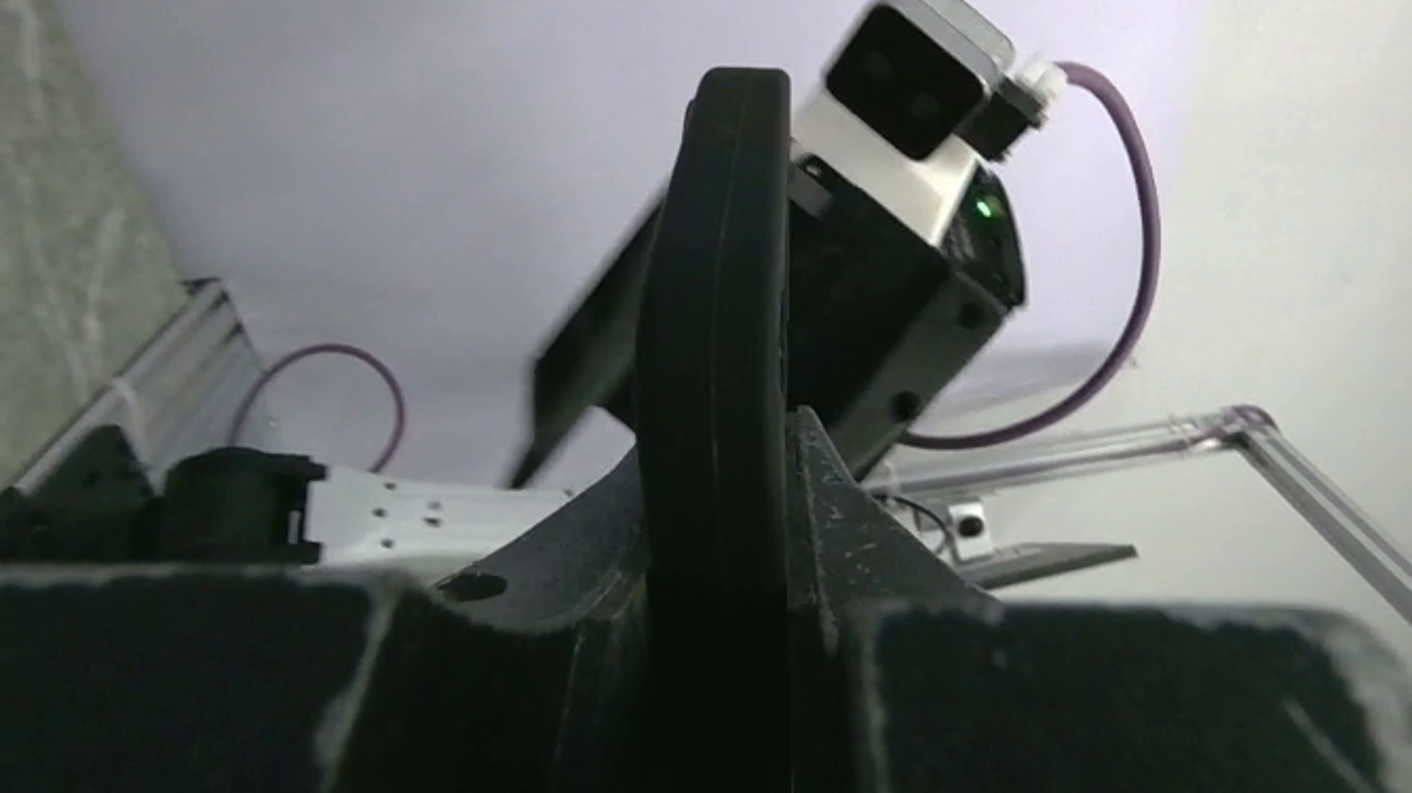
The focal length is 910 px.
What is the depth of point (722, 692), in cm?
8.1
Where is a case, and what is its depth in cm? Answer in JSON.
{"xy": [716, 285], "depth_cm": 8.8}
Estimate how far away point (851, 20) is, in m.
0.724
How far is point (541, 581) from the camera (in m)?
0.076
